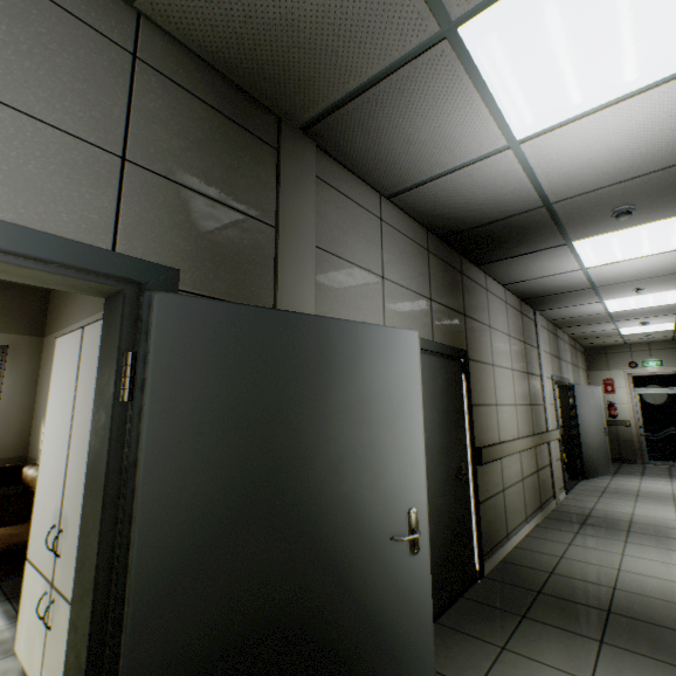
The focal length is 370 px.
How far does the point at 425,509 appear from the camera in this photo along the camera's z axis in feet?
6.69

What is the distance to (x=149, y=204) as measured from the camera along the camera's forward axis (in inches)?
61.3

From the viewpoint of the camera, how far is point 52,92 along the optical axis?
1334mm

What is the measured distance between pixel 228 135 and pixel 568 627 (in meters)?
3.99

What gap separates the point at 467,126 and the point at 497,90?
10.9 inches

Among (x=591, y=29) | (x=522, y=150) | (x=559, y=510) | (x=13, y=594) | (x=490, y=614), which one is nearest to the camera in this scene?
(x=591, y=29)

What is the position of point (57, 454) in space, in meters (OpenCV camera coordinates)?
(-1.76, 0.73, 2.36)

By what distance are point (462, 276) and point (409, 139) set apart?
7.06 ft

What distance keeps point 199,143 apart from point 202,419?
1.29 metres

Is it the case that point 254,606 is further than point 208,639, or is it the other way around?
point 254,606

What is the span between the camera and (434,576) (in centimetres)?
293

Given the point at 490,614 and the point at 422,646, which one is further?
the point at 490,614

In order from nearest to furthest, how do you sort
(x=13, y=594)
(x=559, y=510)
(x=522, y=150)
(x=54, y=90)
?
1. (x=54, y=90)
2. (x=522, y=150)
3. (x=13, y=594)
4. (x=559, y=510)

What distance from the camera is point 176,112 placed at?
170 centimetres

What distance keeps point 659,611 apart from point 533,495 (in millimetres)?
2347

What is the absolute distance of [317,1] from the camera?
5.15 ft

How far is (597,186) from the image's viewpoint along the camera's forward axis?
2925 millimetres

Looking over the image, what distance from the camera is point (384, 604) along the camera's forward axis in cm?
180

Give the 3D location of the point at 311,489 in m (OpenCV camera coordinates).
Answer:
(-0.12, 0.67, 1.67)

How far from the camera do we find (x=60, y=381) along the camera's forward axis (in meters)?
2.54

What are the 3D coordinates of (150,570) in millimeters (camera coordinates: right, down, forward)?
(-639, 790, 1280)

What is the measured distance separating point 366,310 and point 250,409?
135 centimetres

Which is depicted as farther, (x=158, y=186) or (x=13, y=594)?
(x=13, y=594)
